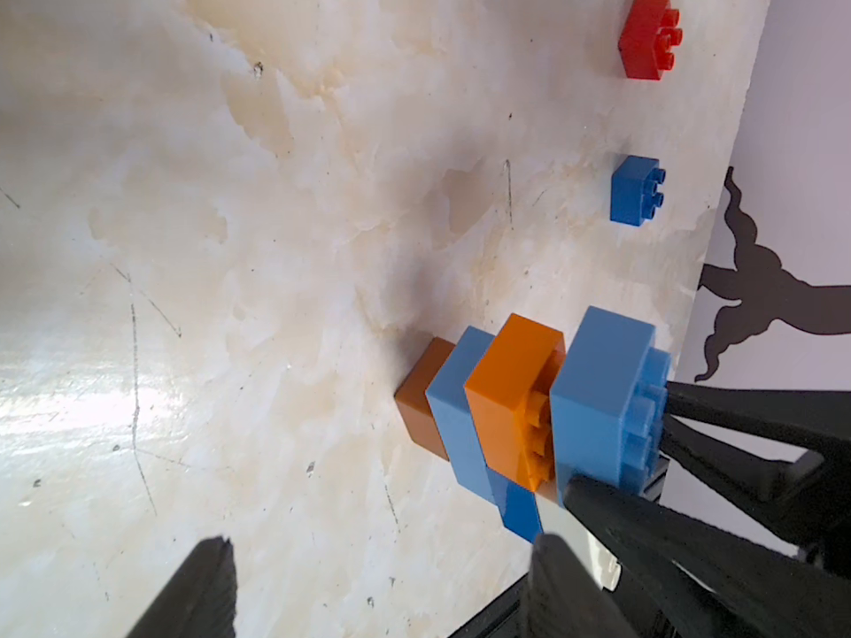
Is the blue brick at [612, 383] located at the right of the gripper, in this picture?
Yes.
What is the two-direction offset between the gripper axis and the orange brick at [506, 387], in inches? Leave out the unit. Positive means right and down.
+1.6, +1.2
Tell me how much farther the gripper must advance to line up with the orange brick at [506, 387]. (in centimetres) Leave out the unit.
7.8
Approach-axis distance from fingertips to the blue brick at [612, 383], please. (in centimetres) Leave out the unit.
6.2
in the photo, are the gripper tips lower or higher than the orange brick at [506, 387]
Lower.
